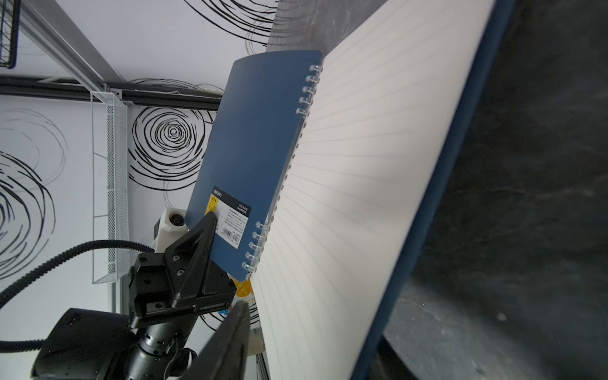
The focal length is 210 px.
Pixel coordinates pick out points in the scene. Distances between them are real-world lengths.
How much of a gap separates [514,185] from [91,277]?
2.775ft

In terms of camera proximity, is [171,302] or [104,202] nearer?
[171,302]

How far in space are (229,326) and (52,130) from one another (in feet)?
2.757

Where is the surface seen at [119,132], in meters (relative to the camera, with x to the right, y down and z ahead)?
(-0.490, -0.146, 0.583)

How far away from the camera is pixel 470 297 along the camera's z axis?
0.084 meters

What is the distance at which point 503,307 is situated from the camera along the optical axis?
7.4 cm

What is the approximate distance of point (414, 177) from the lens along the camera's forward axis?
7.1 centimetres

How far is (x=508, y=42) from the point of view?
69 mm

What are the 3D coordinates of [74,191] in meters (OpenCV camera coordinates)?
(-0.613, 0.006, 0.583)

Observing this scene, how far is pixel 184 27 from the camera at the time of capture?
1.465 feet

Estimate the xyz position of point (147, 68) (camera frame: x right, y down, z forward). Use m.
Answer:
(-0.411, -0.308, 0.581)

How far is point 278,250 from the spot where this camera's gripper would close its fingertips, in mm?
74

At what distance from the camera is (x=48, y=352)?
0.645 ft

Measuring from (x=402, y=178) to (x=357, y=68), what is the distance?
7.9cm

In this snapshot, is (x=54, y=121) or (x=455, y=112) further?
(x=54, y=121)

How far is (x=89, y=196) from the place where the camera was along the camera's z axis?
59.2 cm

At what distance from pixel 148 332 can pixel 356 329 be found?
0.250 metres

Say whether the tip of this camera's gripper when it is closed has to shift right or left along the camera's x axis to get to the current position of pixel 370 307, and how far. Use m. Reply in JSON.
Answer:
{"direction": "right", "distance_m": 0.024}

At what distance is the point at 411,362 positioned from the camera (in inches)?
4.44

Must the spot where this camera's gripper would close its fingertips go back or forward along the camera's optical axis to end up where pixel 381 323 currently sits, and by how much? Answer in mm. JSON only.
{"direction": "back", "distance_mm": 26}

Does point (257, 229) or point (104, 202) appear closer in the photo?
point (257, 229)

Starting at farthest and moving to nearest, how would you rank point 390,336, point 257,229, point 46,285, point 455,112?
point 46,285 > point 257,229 > point 390,336 > point 455,112

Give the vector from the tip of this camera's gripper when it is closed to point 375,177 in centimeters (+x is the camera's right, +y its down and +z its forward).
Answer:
(3.1, -5.5, -0.8)

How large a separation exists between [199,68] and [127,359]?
1.964 ft

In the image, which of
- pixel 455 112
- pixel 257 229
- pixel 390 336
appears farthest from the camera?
pixel 257 229

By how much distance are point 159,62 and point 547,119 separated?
721 millimetres

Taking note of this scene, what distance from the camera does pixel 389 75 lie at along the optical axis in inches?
3.65
